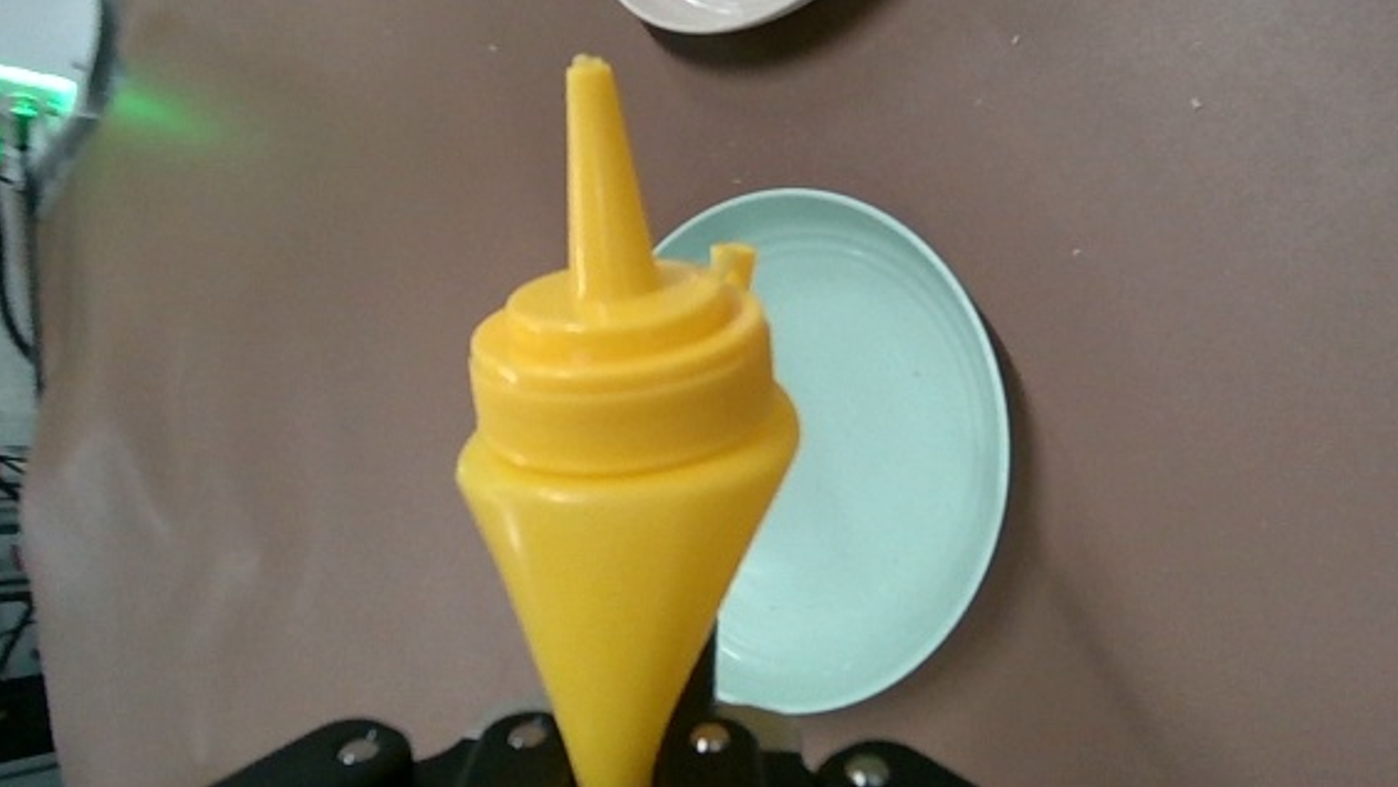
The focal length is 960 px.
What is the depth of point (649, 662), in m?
0.115
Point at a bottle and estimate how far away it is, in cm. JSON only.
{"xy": [629, 451], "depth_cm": 11.1}
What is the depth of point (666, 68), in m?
0.461
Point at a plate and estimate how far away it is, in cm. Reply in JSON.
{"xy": [864, 563], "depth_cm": 35.9}
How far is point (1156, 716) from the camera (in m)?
0.300
